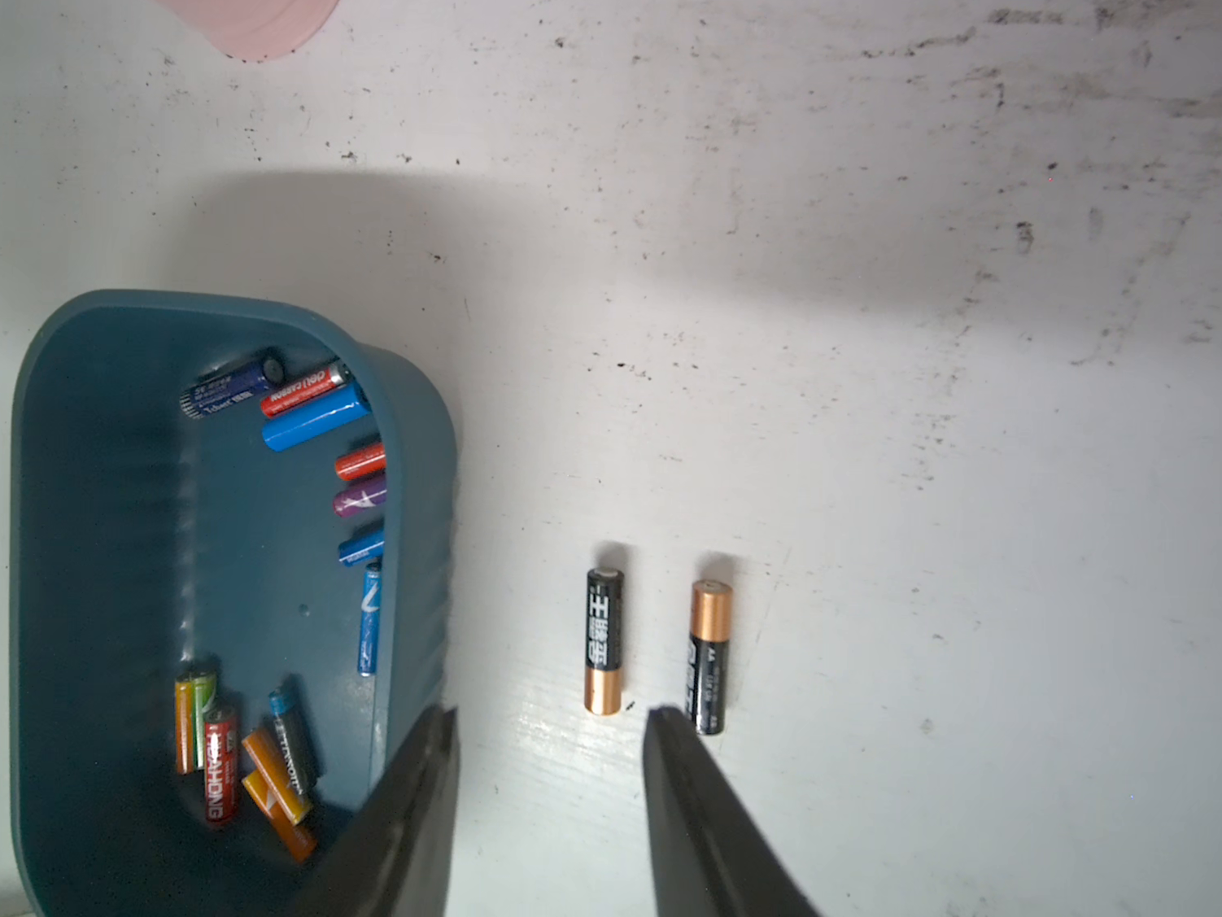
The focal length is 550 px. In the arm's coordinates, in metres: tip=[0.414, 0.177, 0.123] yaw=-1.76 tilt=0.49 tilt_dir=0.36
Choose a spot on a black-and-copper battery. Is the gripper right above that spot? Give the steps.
Black-and-copper battery: pixel (604, 582)
Going straight down, the gripper lands at: (623, 556)
Offset right in the image ~ -0.005 m
Offset up in the image ~ -0.006 m
Image right, in the arm's axes = (cos(yaw), sin(yaw)) = (cos(-1.76), sin(-1.76)) = (-0.188, -0.982)
Image up, in the arm's axes = (-sin(yaw), cos(yaw)) = (0.982, -0.188)
Move = offset right * image right + offset up * image up = -0.005 * (-0.188, -0.982) + (-0.006) * (0.982, -0.188) = (-0.005, 0.006) m
Target = tip + move = (0.414, 0.177) + (-0.005, 0.006) = (0.409, 0.183) m
Length of the move = sqrt((-0.005)**2 + 0.006**2) = 0.008 m
Lined up (within 0.02 m)? 0.008 < 0.02, so yes
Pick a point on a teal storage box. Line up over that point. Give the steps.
Teal storage box: pixel (175, 532)
Going straight down, the gripper lands at: (623, 556)
Offset right in the image ~ -0.209 m
Offset up in the image ~ -0.003 m
Image right, in the arm's axes = (cos(yaw), sin(yaw)) = (cos(-1.76), sin(-1.76)) = (-0.188, -0.982)
Image up, in the arm's axes = (-sin(yaw), cos(yaw)) = (0.982, -0.188)
Move = offset right * image right + offset up * image up = -0.209 * (-0.188, -0.982) + (-0.003) * (0.982, -0.188) = (0.036, 0.206) m
Target = tip + move = (0.414, 0.177) + (0.036, 0.206) = (0.450, 0.383) m
Length of the move = sqrt(0.036**2 + 0.206**2) = 0.209 m
Lined up before moving (within 0.02 m)? 0.209 >= 0.02, so no
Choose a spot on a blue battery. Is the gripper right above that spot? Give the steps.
Blue battery: pixel (338, 406)
Going straight down, the gripper lands at: (623, 556)
Offset right in the image ~ -0.114 m
Offset up in the image ~ 0.053 m
Image right, in the arm's axes = (cos(yaw), sin(yaw)) = (cos(-1.76), sin(-1.76)) = (-0.188, -0.982)
Image up, in the arm's axes = (-sin(yaw), cos(yaw)) = (0.982, -0.188)
Move = offset right * image right + offset up * image up = -0.114 * (-0.188, -0.982) + 0.053 * (0.982, -0.188) = (0.073, 0.102) m
Target = tip + move = (0.414, 0.177) + (0.073, 0.102) = (0.487, 0.279) m
Length of the move = sqrt(0.073**2 + 0.102**2) = 0.125 m
Lined up (within 0.02 m)? 0.125 >= 0.02, so no
